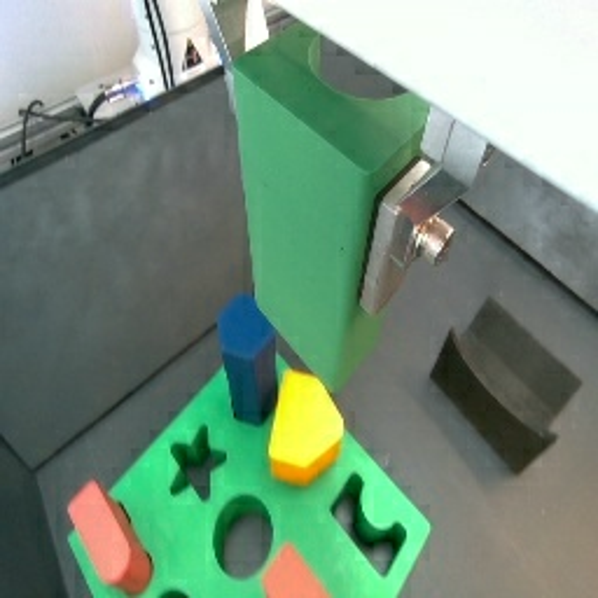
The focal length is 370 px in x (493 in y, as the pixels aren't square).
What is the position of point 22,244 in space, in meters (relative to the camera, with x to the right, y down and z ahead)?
(-0.281, -0.045, 0.378)

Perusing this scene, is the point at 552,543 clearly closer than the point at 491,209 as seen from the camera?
Yes

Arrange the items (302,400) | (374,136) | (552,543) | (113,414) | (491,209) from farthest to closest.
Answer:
(491,209) > (113,414) > (552,543) > (302,400) > (374,136)

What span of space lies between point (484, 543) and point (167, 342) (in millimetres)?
385

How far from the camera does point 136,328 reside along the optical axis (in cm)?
43.4

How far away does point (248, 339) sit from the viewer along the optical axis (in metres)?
0.29

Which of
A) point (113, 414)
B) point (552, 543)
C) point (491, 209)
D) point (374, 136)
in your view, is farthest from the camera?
point (491, 209)

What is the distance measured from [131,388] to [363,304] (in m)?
0.37

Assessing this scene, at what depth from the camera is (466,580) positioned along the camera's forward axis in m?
0.35

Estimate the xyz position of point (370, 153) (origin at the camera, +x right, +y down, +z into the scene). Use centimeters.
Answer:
(2.3, -3.3, 10.9)

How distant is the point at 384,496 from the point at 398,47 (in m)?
0.32

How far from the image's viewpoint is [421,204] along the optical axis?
109 mm

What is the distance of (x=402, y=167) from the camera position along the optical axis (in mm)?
114

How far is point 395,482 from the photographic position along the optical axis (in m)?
0.39

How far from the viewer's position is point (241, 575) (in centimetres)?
34.4

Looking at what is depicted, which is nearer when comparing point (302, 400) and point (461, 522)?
point (302, 400)

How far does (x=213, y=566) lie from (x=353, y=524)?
0.14m

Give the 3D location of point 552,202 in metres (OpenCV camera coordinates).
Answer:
(0.367, -0.105, 0.511)

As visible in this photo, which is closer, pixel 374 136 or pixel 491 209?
pixel 374 136

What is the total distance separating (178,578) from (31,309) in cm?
25.9

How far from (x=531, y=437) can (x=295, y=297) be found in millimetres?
313

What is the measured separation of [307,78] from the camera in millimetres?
126

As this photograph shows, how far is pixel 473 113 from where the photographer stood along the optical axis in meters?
0.07
